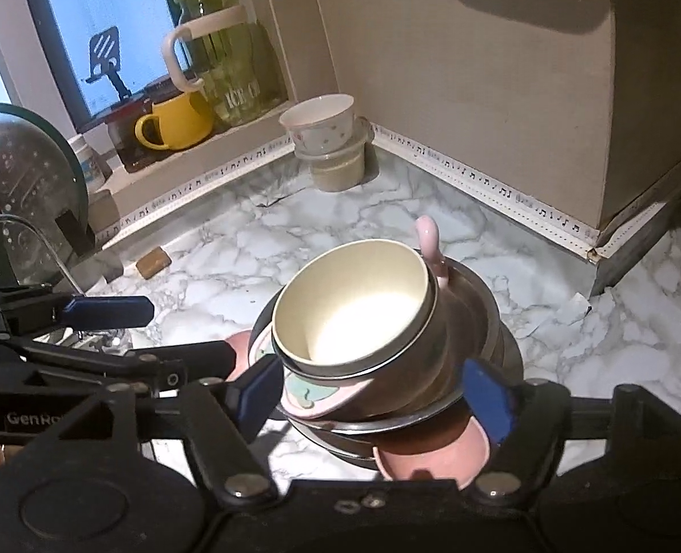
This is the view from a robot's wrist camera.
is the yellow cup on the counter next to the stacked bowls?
No, it's on the window ledge.
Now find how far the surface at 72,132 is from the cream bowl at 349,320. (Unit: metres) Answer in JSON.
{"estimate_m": 0.573}
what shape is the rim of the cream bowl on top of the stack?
The rim is round.
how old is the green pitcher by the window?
I can't tell its age from the photo.
